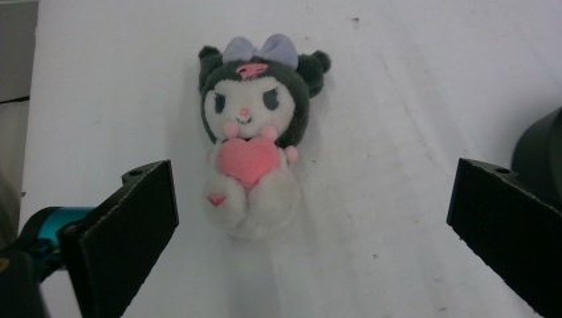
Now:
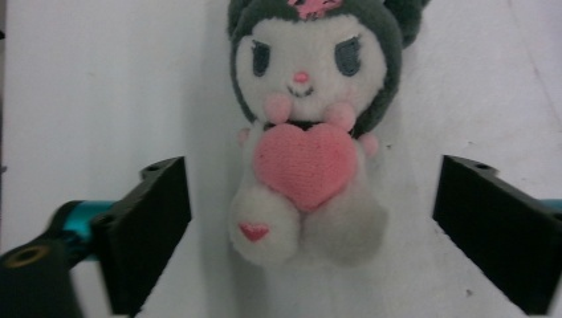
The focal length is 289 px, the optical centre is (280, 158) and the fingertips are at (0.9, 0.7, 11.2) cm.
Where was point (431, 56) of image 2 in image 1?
[339, 101]
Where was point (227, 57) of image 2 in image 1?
[198, 105]
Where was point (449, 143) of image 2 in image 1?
[355, 156]
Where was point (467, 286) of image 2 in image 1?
[373, 252]
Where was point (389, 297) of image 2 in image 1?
[320, 264]
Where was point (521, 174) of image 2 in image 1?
[402, 173]
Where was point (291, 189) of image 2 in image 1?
[238, 172]
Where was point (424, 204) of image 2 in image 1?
[340, 198]
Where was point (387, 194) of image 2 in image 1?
[315, 193]
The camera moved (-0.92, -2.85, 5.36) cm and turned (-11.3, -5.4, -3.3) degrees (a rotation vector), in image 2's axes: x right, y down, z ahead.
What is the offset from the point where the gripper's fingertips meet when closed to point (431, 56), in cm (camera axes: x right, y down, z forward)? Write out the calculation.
Match in image 1: (339, 101)
Lens distortion: small
Corrected for the turn = (339, 101) rotated by (11.3, 5.4, 3.3) degrees = (378, 41)
Shift in x = 378 - 431 = -53 px
Pixels from centre = 378 - 280 = 98 px
Depth = (focal length · move right - pixels from centre · move ahead) / shift = (289 · (-0.92) - 98 · 5.36) / (-53) = (-265.88 - 525.28) / (-53) = -791.16 / (-53) = 14.9 cm
Right of the camera = (x - centre x) · depth / focal length = (431 - 280) · 14.9 / 289 = 7.8 cm
Down from the camera = (y - centre y) · depth / focal length = (56 - 158) · 14.9 / 289 = -5.3 cm
From the fingertips = (right, down, depth) - fingertips = (7.8, -5.3, 14.9) - (0.9, 0.7, 11.2) = (6.9, -6.0, 3.7) cm
Is that point where the fingertips would close? no
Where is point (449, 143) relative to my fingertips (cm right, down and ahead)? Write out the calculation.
Match in image 1: (355, 156)
Lens distortion: small
Corrected for the turn = (355, 156) rotated by (11.3, 5.4, 3.3) degrees = (388, 103)
Shift in x = 388 - 449 = -61 px
Pixels from centre = 388 - 280 = 108 px
Depth = (focal length · move right - pixels from centre · move ahead) / shift = (289 · (-0.92) - 108 · 5.36) / (-61) = (-265.88 - 578.88) / (-61) = -844.76 / (-61) = 13.8 cm
Right of the camera = (x - centre x) · depth / focal length = (449 - 280) · 13.8 / 289 = 8.1 cm
Down from the camera = (y - centre y) · depth / focal length = (143 - 158) · 13.8 / 289 = -0.7 cm
From the fingertips = (right, down, depth) - fingertips = (8.1, -0.7, 13.8) - (0.9, 0.7, 11.2) = (7.2, -1.4, 2.6) cm
Is that point where the fingertips would close? no
